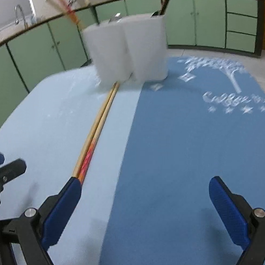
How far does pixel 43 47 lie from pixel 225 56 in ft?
6.27

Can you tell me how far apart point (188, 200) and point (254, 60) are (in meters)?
2.03

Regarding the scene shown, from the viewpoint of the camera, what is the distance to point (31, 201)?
6.52 inches

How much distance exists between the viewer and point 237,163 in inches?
5.85

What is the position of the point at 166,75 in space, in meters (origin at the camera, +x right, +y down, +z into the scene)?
(0.062, -0.106, 0.291)

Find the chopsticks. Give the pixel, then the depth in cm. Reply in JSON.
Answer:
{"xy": [96, 130], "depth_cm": 22.3}

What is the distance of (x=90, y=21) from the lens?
1.77m

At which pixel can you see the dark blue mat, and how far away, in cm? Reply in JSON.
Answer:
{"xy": [199, 147], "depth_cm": 17.5}

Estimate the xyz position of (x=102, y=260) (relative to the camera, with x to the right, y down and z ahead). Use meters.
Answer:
(-0.029, 0.111, 0.111)

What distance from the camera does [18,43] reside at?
1.02 m

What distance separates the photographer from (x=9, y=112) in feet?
3.72

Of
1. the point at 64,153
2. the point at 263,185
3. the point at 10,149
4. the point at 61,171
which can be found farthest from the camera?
the point at 10,149

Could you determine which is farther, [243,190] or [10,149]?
[10,149]

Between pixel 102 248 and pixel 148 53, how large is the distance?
0.918 ft

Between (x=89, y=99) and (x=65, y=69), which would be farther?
(x=65, y=69)

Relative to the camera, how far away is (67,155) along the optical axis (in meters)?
0.21

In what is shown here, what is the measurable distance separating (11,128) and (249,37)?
7.036ft

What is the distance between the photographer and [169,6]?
4.730ft

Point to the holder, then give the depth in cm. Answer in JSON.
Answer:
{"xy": [131, 49], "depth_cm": 26.0}

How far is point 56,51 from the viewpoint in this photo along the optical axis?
1421 mm
